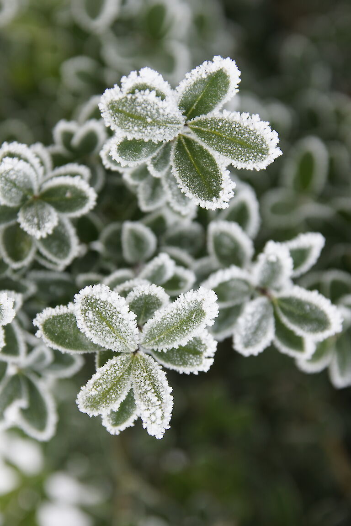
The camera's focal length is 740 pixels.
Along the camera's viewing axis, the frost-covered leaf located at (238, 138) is 187 mm out.
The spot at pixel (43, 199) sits 209 mm from the camera.
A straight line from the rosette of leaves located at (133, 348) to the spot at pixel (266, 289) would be 52 mm long.
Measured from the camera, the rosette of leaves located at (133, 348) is 186 mm away.
